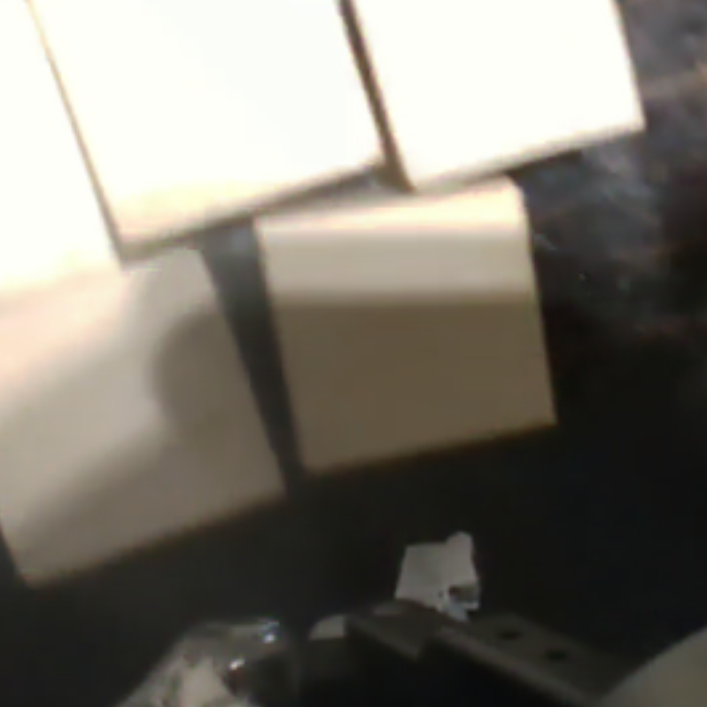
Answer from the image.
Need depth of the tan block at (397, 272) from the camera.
~0.224 m
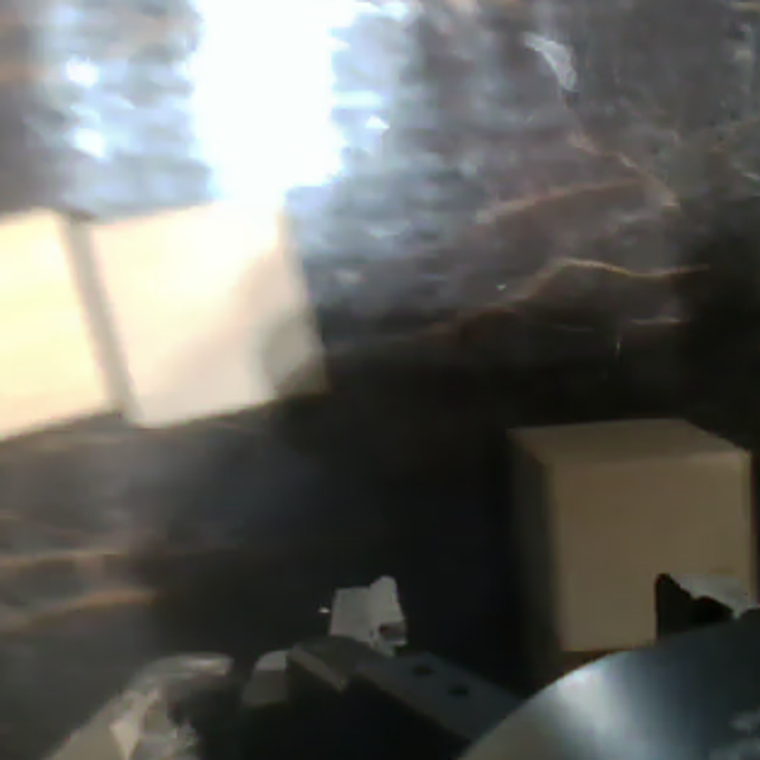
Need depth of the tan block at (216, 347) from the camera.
~0.259 m
